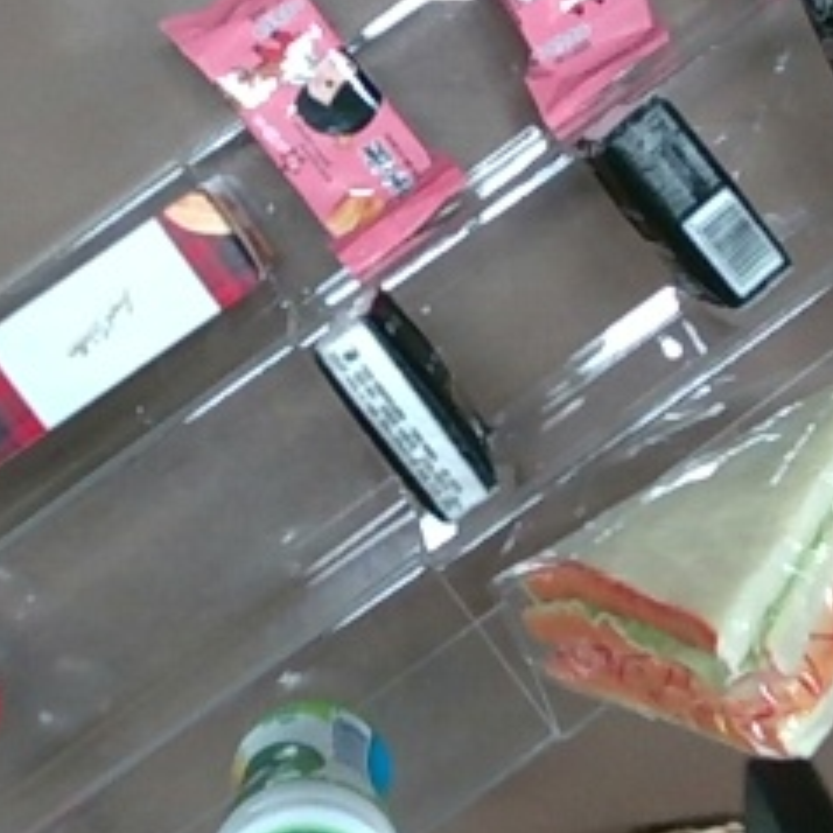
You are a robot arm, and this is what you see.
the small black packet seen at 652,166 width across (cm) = 3.2
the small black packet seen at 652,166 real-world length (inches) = 2.8
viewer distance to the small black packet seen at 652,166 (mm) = 438
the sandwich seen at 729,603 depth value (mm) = 343
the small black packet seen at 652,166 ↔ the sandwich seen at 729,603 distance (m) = 0.155
